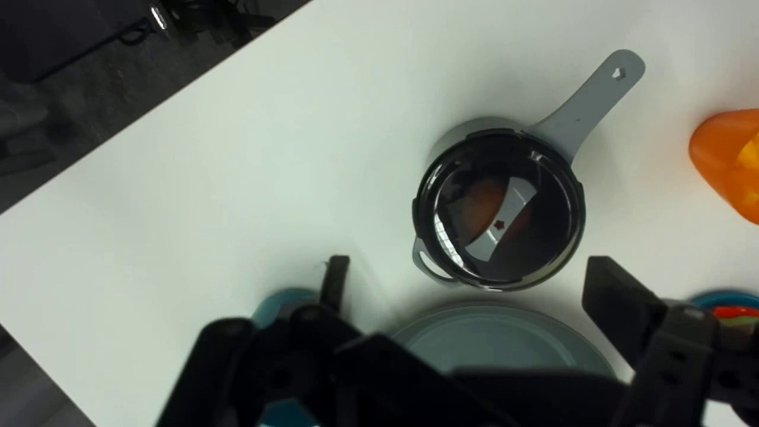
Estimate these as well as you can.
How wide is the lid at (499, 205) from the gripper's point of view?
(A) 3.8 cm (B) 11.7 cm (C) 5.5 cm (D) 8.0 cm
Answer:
B
